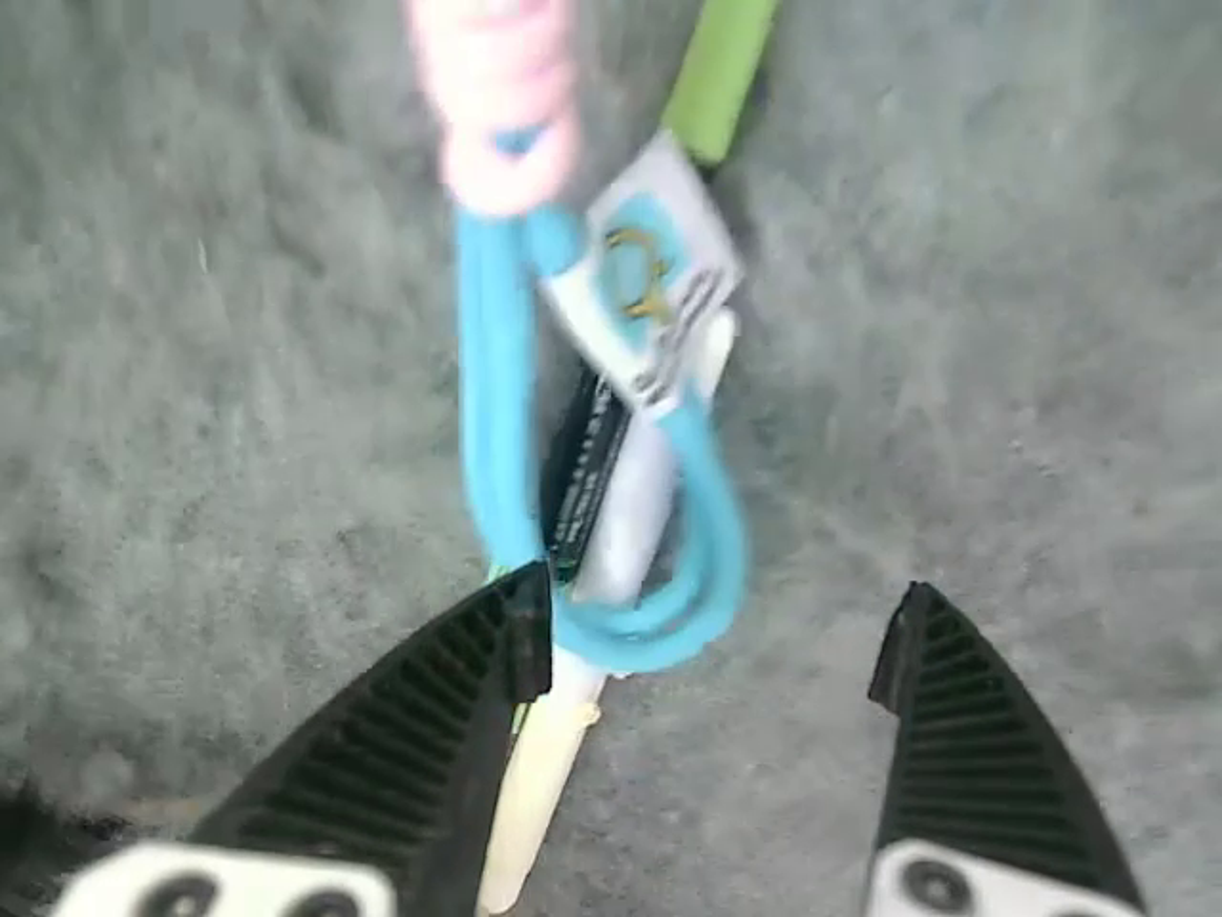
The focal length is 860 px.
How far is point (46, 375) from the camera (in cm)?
14.6
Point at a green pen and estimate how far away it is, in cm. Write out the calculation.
Position in the image: (726, 58)
Edge pixels: (682, 63), (750, 87)
Span in the image = √((750 - 682)² + (87 - 63)²) = 72 px
Physical span ≈ 1.0 cm
Distance = focal length · physical span / span in the image = 860 · 1.0 / 72 = 11.9 cm
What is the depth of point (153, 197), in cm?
13.3
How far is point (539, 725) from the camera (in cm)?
16.5
